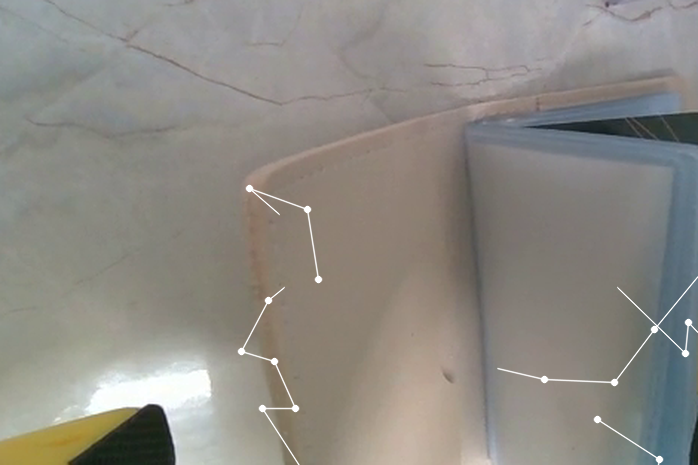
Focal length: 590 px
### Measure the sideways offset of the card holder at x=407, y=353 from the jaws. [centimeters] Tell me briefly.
0.5 cm left, approximately.

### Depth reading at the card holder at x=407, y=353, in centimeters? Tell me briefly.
Looks like 14.1 cm.

